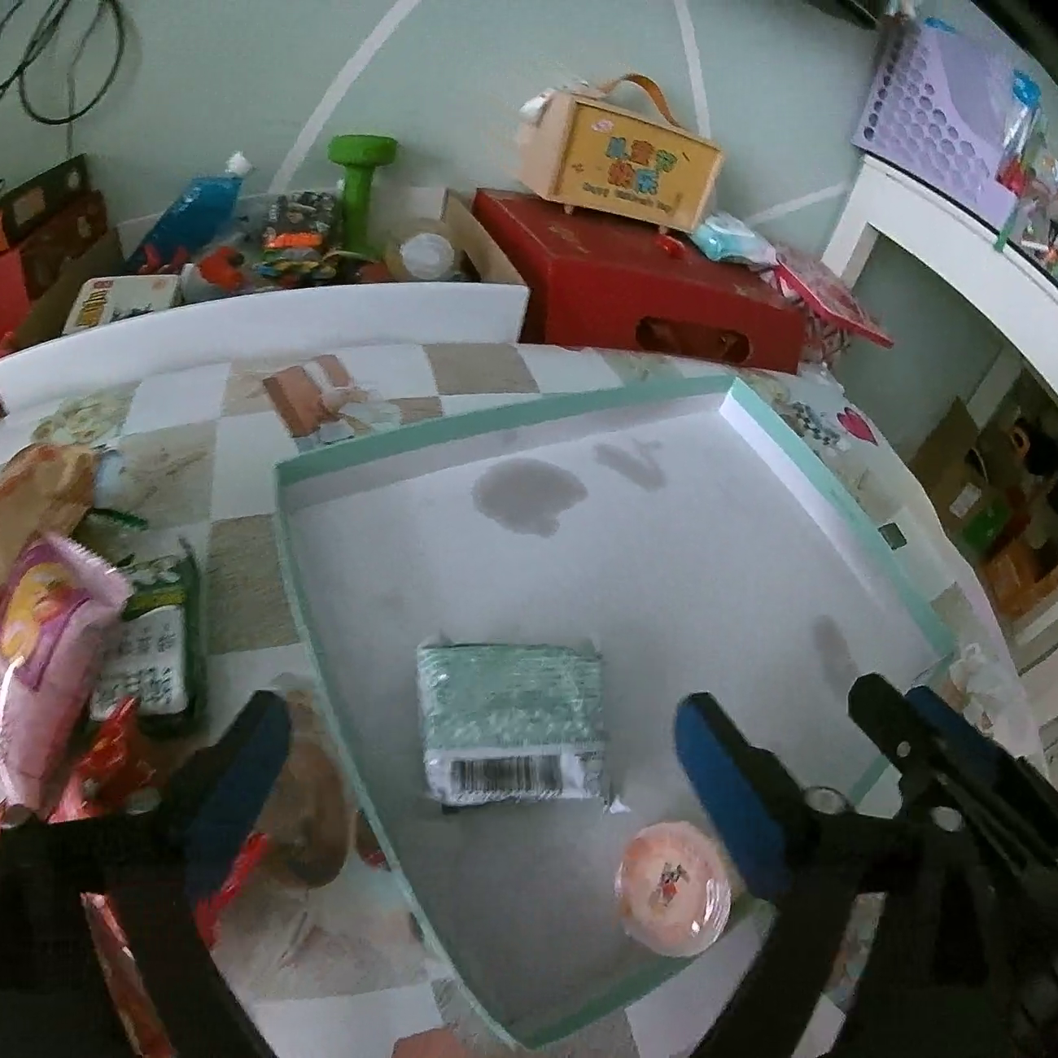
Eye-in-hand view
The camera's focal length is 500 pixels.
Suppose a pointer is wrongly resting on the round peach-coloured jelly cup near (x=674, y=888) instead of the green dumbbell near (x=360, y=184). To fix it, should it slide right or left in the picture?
Left
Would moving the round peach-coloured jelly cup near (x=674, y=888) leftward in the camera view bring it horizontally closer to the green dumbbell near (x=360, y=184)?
Yes
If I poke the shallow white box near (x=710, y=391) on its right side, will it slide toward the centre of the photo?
Yes
